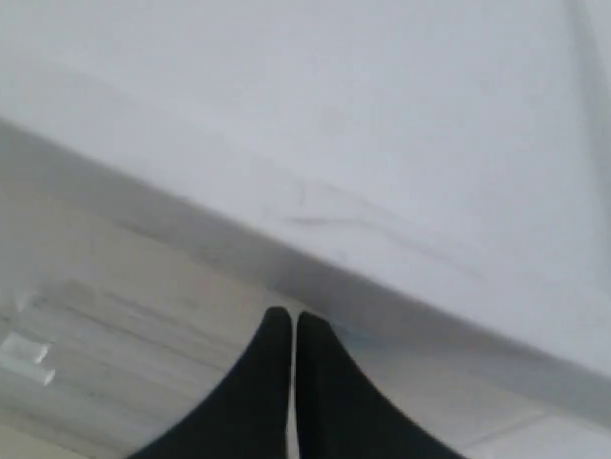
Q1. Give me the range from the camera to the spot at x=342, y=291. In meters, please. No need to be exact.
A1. ~0.09 meters

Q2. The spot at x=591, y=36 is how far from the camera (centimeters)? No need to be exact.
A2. ~18 centimeters

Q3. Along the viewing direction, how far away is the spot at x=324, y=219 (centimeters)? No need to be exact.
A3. ~9 centimeters

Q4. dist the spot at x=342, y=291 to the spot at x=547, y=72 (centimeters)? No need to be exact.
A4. ~11 centimeters

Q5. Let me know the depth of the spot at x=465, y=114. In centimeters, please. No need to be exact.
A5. ~13 centimeters

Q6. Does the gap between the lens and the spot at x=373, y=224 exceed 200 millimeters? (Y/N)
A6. N

